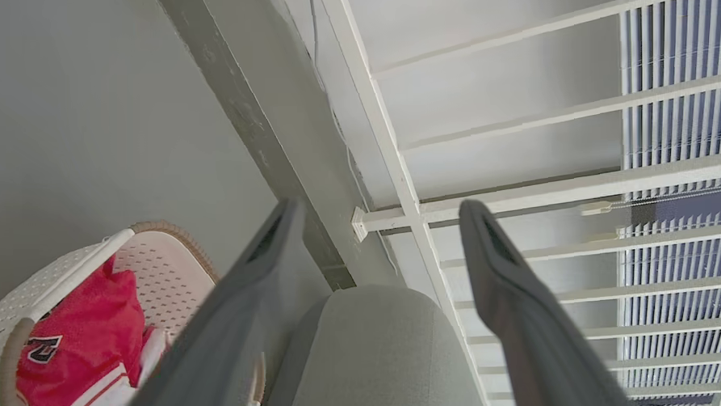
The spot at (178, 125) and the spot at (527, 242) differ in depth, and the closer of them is the spot at (178, 125).
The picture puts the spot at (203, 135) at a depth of 697 mm.
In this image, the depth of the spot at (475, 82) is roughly 1024 mm.
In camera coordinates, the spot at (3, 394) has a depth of 270 mm.
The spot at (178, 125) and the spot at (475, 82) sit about 736 mm from each other.
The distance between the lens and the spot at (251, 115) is 754 mm.
